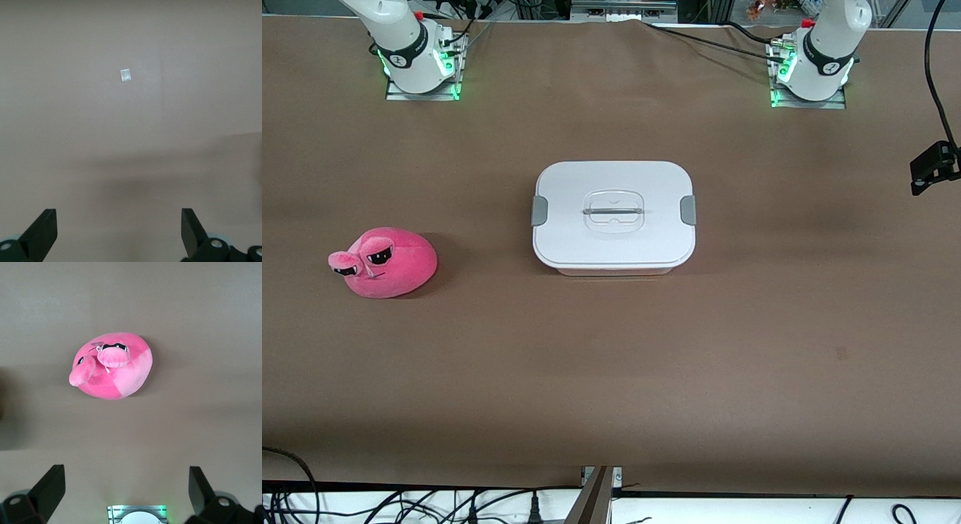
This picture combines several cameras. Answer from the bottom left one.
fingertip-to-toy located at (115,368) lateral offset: 40 millimetres to the left
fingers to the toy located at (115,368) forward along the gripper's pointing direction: 247 millimetres
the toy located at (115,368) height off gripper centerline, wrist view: 79 millimetres up
